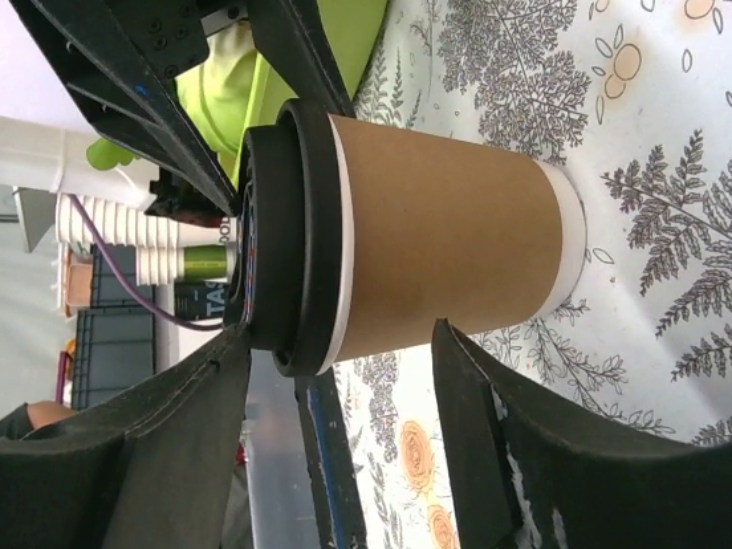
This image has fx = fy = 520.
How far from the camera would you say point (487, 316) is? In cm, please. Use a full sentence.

Relative to the camera, point (487, 316) sits at a depth of 17.3 centimetres.

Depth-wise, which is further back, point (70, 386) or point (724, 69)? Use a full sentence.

Between point (70, 386) and point (724, 69), the one lying at greater depth is point (70, 386).

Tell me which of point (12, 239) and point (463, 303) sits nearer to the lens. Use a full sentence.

For point (12, 239) versus point (463, 303), closer to the camera is point (463, 303).

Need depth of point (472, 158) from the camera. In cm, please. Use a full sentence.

The scene depth at point (472, 158) is 16.7 centimetres.

